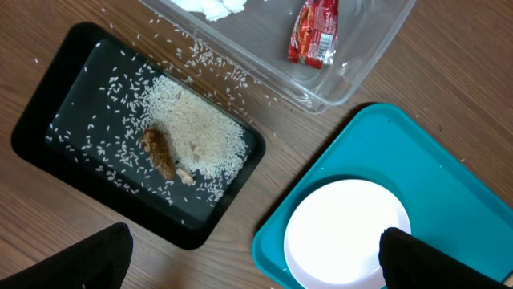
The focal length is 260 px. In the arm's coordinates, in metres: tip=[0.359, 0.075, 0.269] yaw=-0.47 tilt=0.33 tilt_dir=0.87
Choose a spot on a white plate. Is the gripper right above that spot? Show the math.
White plate: at (341, 219)
Spot straight below the gripper: (242, 143)
Offset right in the image ≈ 0.147 m
Offset up in the image ≈ -0.113 m
Image right, in the arm's axes = (cos(yaw), sin(yaw)) = (cos(-0.47), sin(-0.47)) = (0.892, -0.453)
Image up, in the arm's axes = (-sin(yaw), cos(yaw)) = (0.453, 0.892)
Move = offset right × image right + offset up × image up = 0.147 × (0.892, -0.453) + (-0.113) × (0.453, 0.892) = (0.080, -0.167) m
Target = tip + move = (0.359, 0.075) + (0.080, -0.167) = (0.439, -0.092) m
Distance to move = √(0.080² + (-0.167)²) = 0.185 m
Lined up (within 0.02 m)? 0.185 ≥ 0.02, so no
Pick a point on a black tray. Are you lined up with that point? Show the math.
Black tray: at (68, 99)
Spot straight below the gripper: (242, 143)
Offset right in the image ≈ -0.229 m
Offset up in the image ≈ 0.058 m
Image right, in the arm's axes = (cos(yaw), sin(yaw)) = (cos(-0.47), sin(-0.47)) = (0.892, -0.453)
Image up, in the arm's axes = (-sin(yaw), cos(yaw)) = (0.453, 0.892)
Move = offset right × image right + offset up × image up = -0.229 × (0.892, -0.453) + 0.058 × (0.453, 0.892) = (-0.178, 0.155) m
Target = tip + move = (0.359, 0.075) + (-0.178, 0.155) = (0.181, 0.230) m
Distance to move = √((-0.178)² + 0.155²) = 0.236 m
Lined up (within 0.02 m)? 0.236 ≥ 0.02, so no
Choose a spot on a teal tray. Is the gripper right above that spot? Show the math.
Teal tray: at (383, 152)
Spot straight below the gripper: (242, 143)
Offset right in the image ≈ 0.206 m
Offset up in the image ≈ -0.012 m
Image right, in the arm's axes = (cos(yaw), sin(yaw)) = (cos(-0.47), sin(-0.47)) = (0.892, -0.453)
Image up, in the arm's axes = (-sin(yaw), cos(yaw)) = (0.453, 0.892)
Move = offset right × image right + offset up × image up = 0.206 × (0.892, -0.453) + (-0.012) × (0.453, 0.892) = (0.178, -0.104) m
Target = tip + move = (0.359, 0.075) + (0.178, -0.104) = (0.537, -0.029) m
Distance to move = √(0.178² + (-0.104)²) = 0.206 m
Lined up (within 0.02 m)? 0.206 ≥ 0.02, so no
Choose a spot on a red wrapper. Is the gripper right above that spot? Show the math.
Red wrapper: at (314, 33)
Spot straight below the gripper: (242, 143)
Offset right in the image ≈ 0.089 m
Offset up in the image ≈ 0.141 m
Image right, in the arm's axes = (cos(yaw), sin(yaw)) = (cos(-0.47), sin(-0.47)) = (0.892, -0.453)
Image up, in the arm's axes = (-sin(yaw), cos(yaw)) = (0.453, 0.892)
Move = offset right × image right + offset up × image up = 0.089 × (0.892, -0.453) + 0.141 × (0.453, 0.892) = (0.143, 0.085) m
Target = tip + move = (0.359, 0.075) + (0.143, 0.085) = (0.502, 0.160) m
Distance to move = √(0.143² + 0.085²) = 0.166 m
Lined up (within 0.02 m)? 0.166 ≥ 0.02, so no
